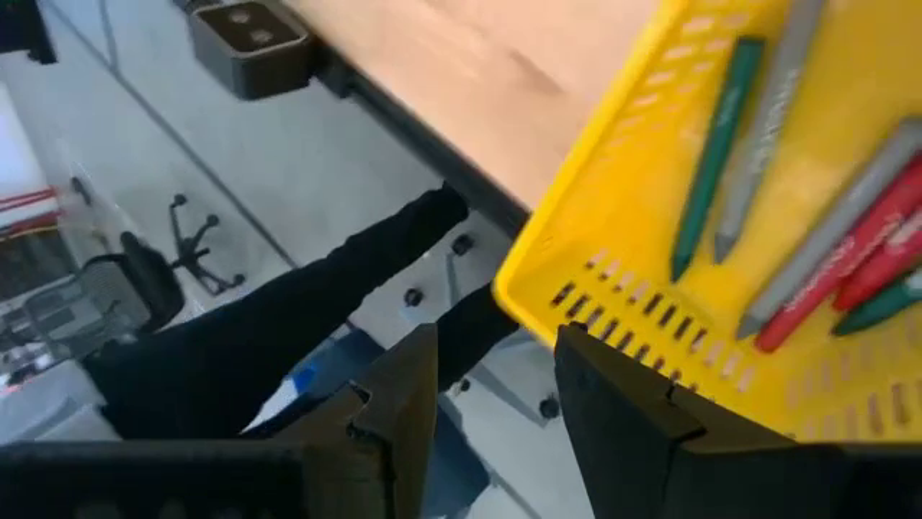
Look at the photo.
**Would moving the gripper left in the camera's view bring it closer to the red crayon seen at (888, 214)?**
no

**Suppose the grey crayon seen at (895, 153) gets flicked horizontally so it crosses the whole picture before leaving. Does it go left or right?**
left

**If a vertical line through the gripper splits the frame and I delete the piece holding the red crayon seen at (888, 214), is it the right or left piece that gets deleted?**
right

